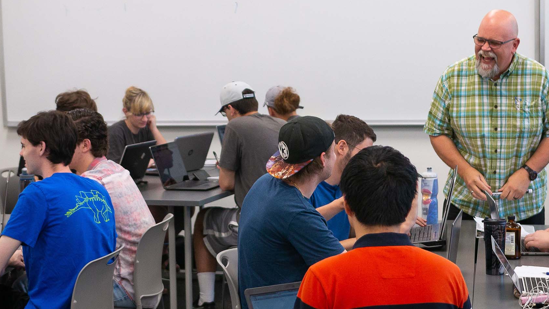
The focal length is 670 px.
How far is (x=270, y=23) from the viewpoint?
5491 mm

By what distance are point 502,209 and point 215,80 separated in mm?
3160

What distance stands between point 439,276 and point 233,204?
441cm

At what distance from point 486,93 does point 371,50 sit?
2.34 m

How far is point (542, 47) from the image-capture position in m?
4.93

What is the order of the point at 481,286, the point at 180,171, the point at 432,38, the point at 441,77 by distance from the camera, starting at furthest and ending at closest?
the point at 432,38 > the point at 180,171 > the point at 441,77 > the point at 481,286

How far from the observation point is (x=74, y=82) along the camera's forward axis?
596cm

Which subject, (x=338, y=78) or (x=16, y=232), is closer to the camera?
(x=16, y=232)

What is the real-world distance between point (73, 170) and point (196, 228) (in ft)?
4.16

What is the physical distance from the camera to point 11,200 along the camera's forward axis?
149 inches

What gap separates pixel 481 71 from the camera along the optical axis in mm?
2973

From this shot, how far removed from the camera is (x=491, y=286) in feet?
6.91

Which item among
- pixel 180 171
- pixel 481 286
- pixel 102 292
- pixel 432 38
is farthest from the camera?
pixel 432 38

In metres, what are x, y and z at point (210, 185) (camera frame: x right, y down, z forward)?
(-0.40, 0.19, 4.23)

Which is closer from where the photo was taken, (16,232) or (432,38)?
(16,232)

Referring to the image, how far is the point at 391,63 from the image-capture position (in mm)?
5274

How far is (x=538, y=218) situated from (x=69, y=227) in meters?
2.11

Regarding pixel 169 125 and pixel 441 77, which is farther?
pixel 169 125

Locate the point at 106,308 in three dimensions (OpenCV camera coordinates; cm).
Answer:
(-63, 57, 255)

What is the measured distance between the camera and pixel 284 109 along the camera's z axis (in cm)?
461

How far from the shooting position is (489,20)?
9.50 ft

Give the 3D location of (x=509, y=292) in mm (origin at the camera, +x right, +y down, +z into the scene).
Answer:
(728, 426, 2030)

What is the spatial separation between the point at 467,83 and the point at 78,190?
5.77 ft
